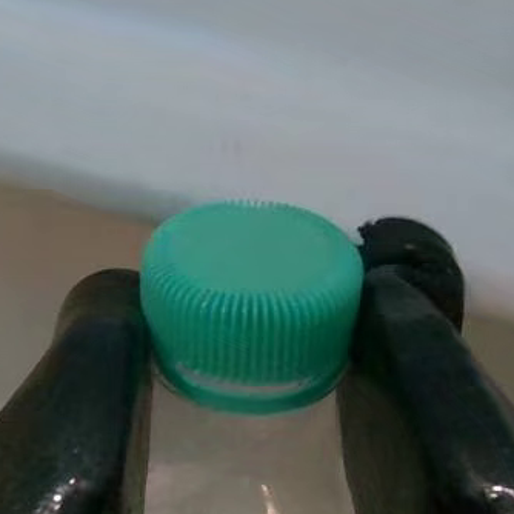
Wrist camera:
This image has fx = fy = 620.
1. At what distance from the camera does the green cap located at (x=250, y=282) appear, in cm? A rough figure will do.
About 8 centimeters.
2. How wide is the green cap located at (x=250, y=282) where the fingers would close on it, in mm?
The green cap located at (x=250, y=282): about 28 millimeters.
